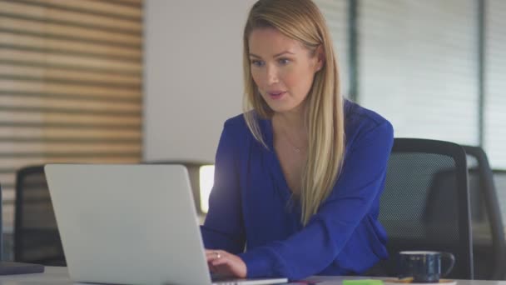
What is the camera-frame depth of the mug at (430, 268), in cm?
276.3
